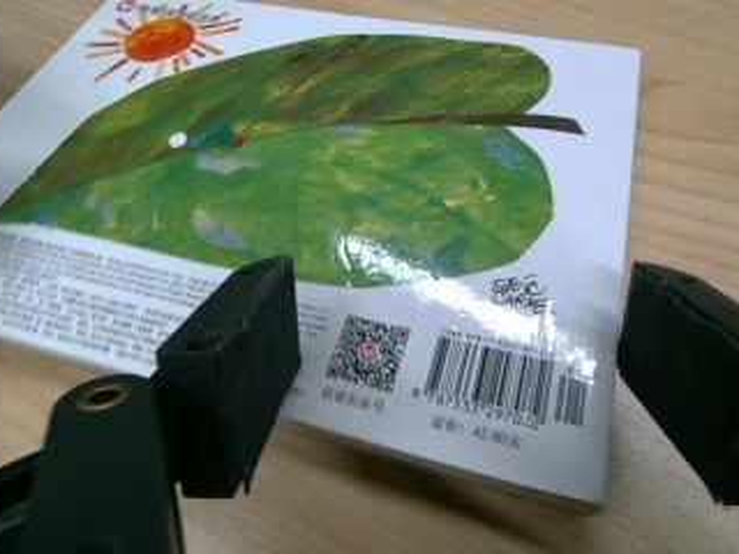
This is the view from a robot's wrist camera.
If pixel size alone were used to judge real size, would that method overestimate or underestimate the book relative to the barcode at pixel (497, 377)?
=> underestimate
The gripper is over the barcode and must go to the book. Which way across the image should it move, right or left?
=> left
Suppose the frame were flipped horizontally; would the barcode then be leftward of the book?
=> yes
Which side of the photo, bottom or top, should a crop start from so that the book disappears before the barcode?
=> top
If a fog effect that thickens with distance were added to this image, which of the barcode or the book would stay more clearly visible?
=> the barcode
